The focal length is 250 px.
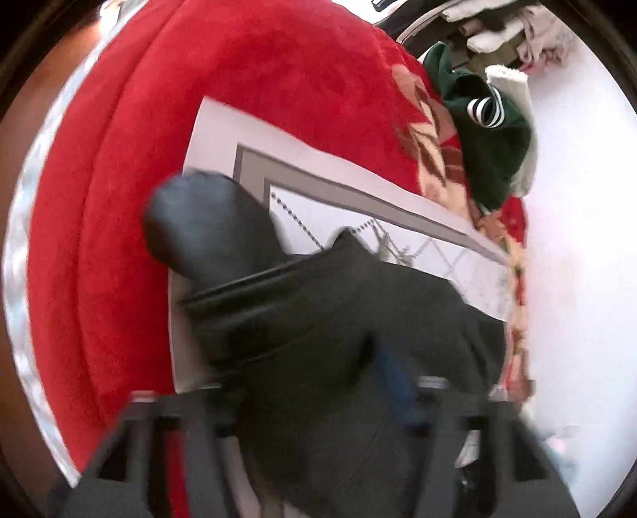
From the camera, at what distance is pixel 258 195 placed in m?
0.120

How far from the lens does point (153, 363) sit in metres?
0.082

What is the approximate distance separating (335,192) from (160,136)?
0.362 ft

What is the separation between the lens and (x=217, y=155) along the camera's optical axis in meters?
0.105

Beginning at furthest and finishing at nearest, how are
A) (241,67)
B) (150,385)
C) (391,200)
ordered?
(391,200) > (241,67) > (150,385)

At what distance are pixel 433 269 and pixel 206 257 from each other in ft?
0.679

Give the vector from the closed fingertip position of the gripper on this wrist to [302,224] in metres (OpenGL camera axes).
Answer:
(-0.010, 0.060, -0.005)

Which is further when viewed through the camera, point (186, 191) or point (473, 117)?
point (473, 117)

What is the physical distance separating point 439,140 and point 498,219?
1.079 ft

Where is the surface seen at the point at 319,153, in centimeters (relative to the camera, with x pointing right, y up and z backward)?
(0.0, 7.5, -14.7)

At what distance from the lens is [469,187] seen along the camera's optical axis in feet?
1.134

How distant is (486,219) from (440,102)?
246mm

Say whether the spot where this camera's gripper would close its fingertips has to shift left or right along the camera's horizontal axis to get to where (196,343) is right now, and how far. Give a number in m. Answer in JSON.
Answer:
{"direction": "left", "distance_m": 0.054}

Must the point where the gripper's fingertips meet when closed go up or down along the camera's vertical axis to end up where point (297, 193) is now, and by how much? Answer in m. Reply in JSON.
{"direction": "up", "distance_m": 0.078}

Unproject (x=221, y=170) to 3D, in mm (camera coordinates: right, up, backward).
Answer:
(-48, 48, -106)

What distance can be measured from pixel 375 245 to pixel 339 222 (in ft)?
0.118

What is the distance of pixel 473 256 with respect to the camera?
30.7 centimetres

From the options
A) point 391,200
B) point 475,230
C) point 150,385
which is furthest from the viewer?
point 475,230

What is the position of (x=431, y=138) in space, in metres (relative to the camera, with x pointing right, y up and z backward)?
(0.137, 0.161, -0.248)

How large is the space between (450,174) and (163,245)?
32.6 centimetres

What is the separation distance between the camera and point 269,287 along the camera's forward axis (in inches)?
3.75

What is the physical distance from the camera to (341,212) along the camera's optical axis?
155mm

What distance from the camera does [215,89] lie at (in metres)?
0.101

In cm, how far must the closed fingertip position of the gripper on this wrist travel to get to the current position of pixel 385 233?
9.4

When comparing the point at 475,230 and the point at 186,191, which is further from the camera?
the point at 475,230

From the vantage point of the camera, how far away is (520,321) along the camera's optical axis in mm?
667
